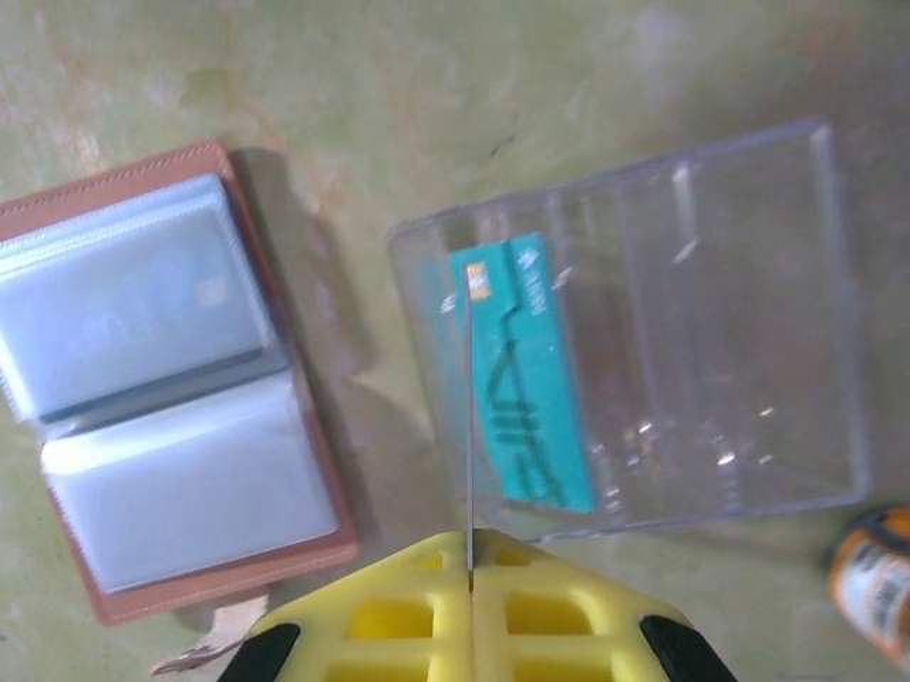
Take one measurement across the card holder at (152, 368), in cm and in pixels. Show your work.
Real size ~ 15.9 cm
Edges: (91, 177), (223, 596)
Size in pixels = sqrt((223 - 91)**2 + (596 - 177)**2) = 439 px
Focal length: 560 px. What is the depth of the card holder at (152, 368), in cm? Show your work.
Depth = focal length * real size / size in pixels = 560 * 15.9 / 439 = 20.3 cm
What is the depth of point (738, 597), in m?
0.224
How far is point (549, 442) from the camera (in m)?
0.172
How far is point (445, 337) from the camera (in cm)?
20.4
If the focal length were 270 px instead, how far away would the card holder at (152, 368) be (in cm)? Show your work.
Depth = focal length * real size / size in pixels = 270 * 15.9 / 439 = 9.8 cm
